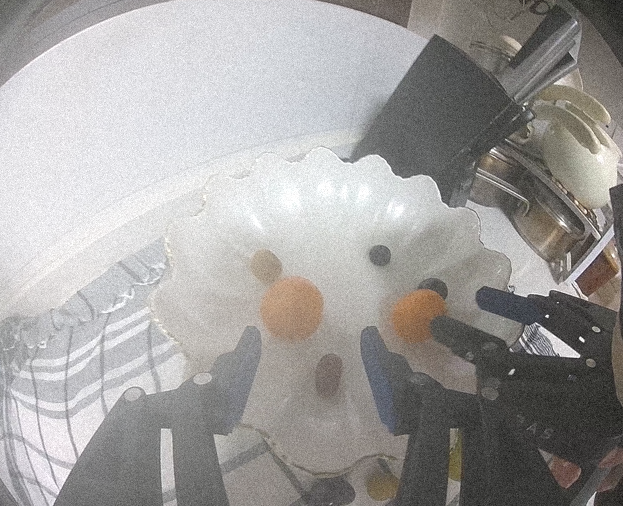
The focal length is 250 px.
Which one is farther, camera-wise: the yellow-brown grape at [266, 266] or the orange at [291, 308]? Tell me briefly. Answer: The yellow-brown grape.
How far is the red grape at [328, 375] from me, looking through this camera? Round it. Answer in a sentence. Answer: The camera is 15 cm from the red grape at [328, 375].
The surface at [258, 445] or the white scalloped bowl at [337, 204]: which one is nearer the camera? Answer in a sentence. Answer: The surface at [258, 445] is closest.
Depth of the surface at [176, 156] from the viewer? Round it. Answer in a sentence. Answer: Its depth is about 22 cm.
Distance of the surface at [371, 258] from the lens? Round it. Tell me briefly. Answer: Roughly 23 cm.
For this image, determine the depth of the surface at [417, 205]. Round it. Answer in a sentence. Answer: The depth is 25 cm.
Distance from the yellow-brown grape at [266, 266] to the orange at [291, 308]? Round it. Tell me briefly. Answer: About 5 cm.
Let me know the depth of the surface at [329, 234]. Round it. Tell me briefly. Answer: Somewhere near 25 cm.
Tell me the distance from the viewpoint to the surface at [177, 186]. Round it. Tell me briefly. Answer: Roughly 23 cm from the viewpoint.
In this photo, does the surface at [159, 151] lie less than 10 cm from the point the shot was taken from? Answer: No.
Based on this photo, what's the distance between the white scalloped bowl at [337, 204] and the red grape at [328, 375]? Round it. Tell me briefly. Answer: Somewhere around 17 cm.
